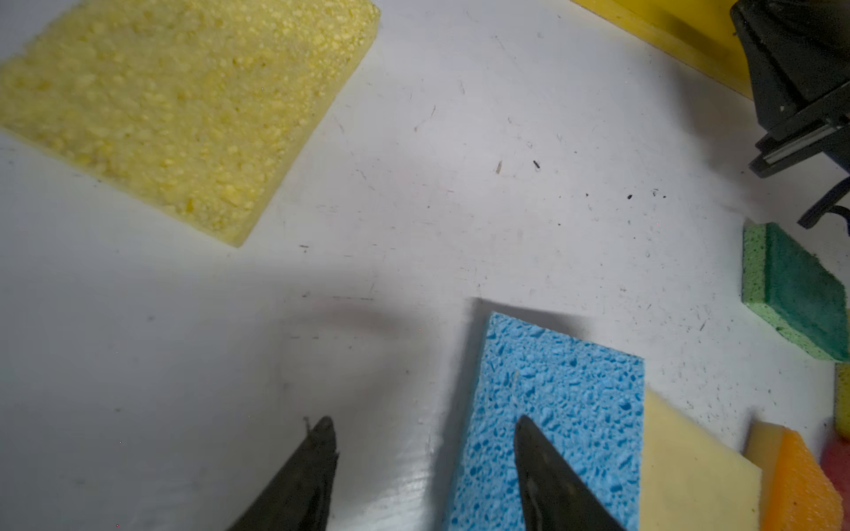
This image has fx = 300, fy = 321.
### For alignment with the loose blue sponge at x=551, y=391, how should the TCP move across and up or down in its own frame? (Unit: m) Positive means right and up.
[0.058, -0.021]

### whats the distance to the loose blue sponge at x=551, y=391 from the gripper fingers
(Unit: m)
0.069

